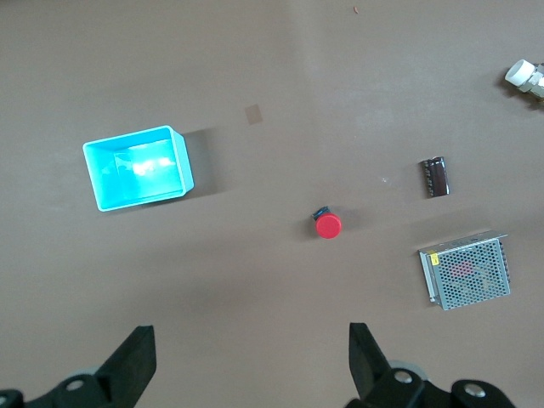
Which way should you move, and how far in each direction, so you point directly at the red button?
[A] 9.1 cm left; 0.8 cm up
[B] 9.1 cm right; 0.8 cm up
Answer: [B]
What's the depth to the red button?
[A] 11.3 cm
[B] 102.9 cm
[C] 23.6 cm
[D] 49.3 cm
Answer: [D]
